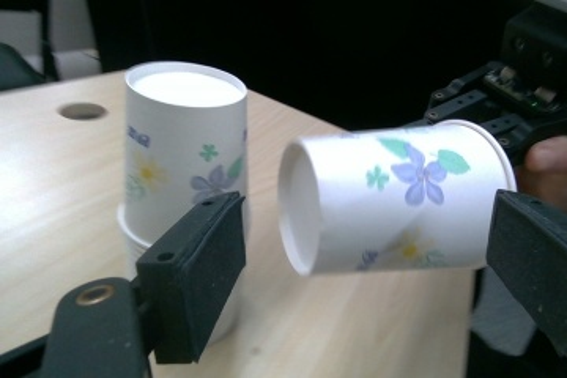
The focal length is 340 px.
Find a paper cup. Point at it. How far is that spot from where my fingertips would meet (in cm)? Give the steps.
Where the fingertips would meet: at (363, 211), depth ≈ 11.4 cm
Paper cup: at (186, 131), depth ≈ 14.8 cm
Forward = object depth - fingertip depth = 14.8 - 11.4 = 3.4 cm
Right of the fingertips ≈ -7.4 cm
Down from the fingertips ≈ -3.3 cm
Total distance = √(forward² + right² + down²) = √(3.4² + (-7.4)² + (-3.3)²) = 8.8 cm
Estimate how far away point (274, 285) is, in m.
0.299
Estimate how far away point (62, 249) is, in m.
0.274
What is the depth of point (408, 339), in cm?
29.0
